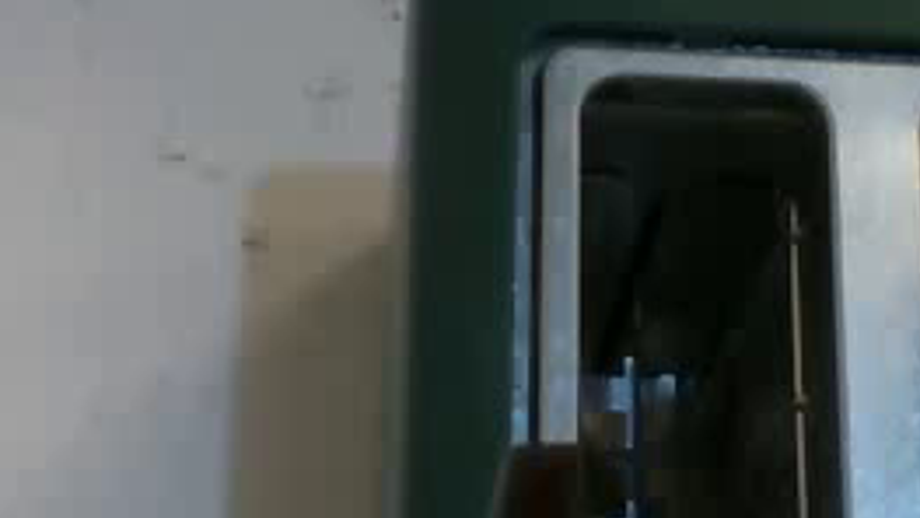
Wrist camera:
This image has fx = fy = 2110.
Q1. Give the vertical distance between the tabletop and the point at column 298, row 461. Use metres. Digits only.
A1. 0.000

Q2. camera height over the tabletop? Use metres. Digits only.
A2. 0.423

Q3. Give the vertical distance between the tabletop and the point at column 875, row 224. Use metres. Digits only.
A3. 0.158

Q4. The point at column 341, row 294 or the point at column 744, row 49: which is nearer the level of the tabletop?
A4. point at column 341, row 294

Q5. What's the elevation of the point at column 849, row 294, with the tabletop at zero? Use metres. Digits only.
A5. 0.159

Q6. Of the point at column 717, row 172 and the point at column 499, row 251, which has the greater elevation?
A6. point at column 499, row 251

